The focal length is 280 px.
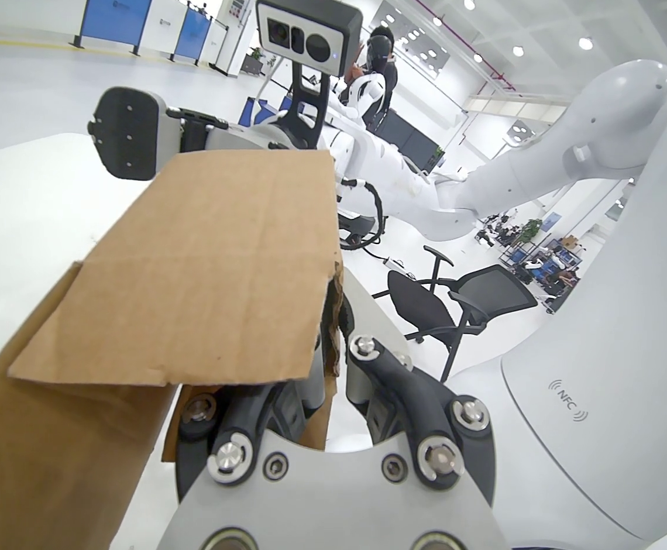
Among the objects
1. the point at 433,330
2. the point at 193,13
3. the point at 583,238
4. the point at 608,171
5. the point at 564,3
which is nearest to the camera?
the point at 608,171

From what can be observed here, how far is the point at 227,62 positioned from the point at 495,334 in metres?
7.089

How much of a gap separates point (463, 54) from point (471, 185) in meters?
7.935

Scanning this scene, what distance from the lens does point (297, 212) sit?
0.298ft

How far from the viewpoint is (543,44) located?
15.331 feet

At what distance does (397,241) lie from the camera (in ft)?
12.563

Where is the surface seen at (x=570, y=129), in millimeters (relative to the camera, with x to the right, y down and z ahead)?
(307, -189, 340)

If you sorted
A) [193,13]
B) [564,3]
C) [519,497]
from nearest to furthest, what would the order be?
[519,497]
[564,3]
[193,13]

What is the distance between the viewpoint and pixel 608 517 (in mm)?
196

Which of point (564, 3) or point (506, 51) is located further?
point (506, 51)

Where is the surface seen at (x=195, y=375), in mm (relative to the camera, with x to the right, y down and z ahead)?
(-31, 22, 61)

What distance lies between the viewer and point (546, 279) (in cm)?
528.4

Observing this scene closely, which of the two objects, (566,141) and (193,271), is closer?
(193,271)

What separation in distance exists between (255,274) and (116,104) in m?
0.178

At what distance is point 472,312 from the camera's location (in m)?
1.328

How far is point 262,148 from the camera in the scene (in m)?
0.199

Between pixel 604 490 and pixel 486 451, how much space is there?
0.258 meters

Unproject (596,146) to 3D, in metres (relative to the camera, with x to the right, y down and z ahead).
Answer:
(0.331, -0.162, 0.329)

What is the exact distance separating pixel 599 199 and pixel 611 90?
6.655 metres

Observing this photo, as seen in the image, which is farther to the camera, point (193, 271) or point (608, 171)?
point (608, 171)

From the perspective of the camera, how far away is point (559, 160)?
14.23 inches

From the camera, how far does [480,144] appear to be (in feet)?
20.712

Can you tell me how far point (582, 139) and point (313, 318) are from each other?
1.496 ft
